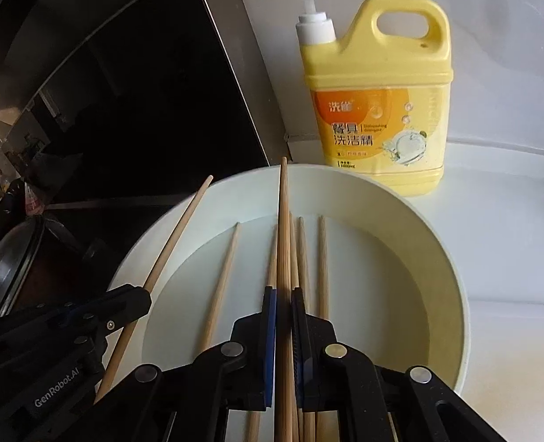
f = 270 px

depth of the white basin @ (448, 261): 14.7 centimetres
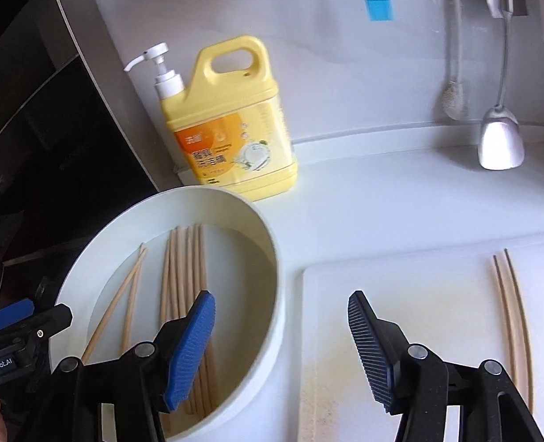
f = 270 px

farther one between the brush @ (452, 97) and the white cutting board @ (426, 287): the brush
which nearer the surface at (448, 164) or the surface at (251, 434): the surface at (251, 434)
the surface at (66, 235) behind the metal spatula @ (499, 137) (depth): 17.5 centimetres
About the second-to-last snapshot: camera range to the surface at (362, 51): 18.3 centimetres
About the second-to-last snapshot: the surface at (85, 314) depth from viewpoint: 11.3 centimetres
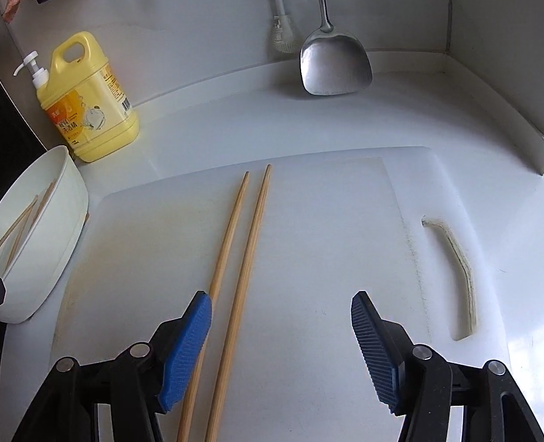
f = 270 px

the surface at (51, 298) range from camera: 23.9 centimetres
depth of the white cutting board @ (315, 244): 19.6 centimetres
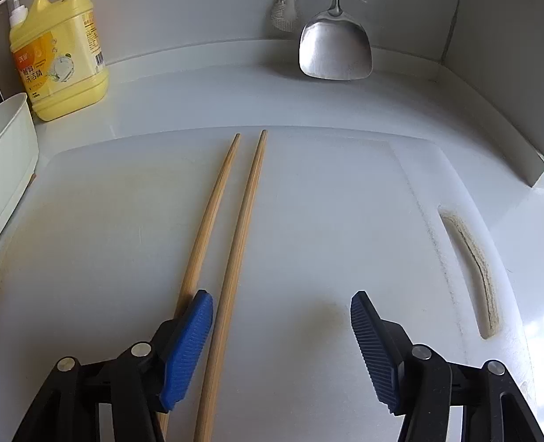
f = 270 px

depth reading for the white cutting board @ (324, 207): 16.5 centimetres
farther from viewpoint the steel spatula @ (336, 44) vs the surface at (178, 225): the steel spatula @ (336, 44)
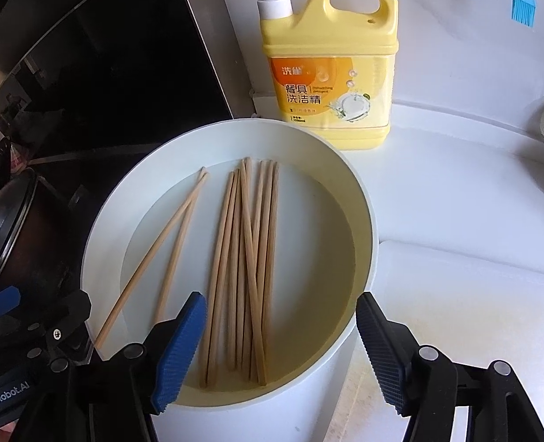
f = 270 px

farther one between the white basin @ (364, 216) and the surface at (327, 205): the surface at (327, 205)
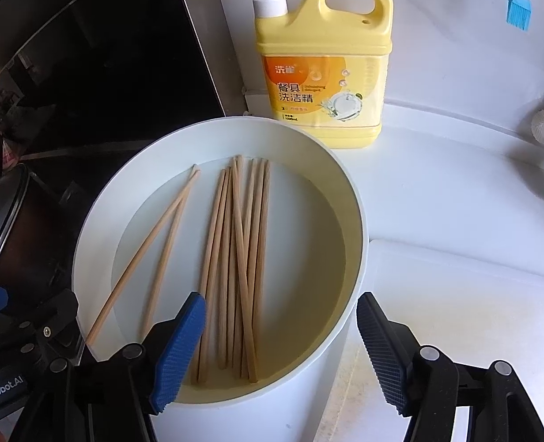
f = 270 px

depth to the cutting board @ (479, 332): 18.8 centimetres
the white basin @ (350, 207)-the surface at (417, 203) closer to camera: the white basin @ (350, 207)
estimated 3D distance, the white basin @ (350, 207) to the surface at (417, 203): 11.9 centimetres
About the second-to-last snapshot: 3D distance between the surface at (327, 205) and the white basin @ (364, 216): 6.3 centimetres
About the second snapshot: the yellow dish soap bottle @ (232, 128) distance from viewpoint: 30.1 centimetres
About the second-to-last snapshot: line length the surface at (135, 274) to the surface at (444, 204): 33.9 centimetres
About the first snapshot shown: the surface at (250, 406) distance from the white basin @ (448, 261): 14.9 centimetres
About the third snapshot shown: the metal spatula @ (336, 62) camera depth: 30.4 centimetres
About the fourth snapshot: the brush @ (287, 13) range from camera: 29.4 centimetres
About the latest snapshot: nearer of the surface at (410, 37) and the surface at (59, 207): the surface at (410, 37)
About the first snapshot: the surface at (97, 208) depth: 51.2 centimetres
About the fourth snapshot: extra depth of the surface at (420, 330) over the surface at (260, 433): 2.8 centimetres
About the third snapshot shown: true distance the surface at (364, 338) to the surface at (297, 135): 25.1 centimetres
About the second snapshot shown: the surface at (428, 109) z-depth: 35.0 centimetres
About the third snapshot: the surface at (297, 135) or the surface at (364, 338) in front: the surface at (364, 338)
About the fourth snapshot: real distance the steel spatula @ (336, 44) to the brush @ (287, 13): 9.1 centimetres
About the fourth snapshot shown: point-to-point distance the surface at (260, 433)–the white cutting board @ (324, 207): 12.9 centimetres
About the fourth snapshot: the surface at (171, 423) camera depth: 8.8 centimetres
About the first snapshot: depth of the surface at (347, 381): 6.1 centimetres
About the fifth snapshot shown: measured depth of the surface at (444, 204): 27.2 centimetres
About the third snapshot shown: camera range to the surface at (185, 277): 20.3 centimetres
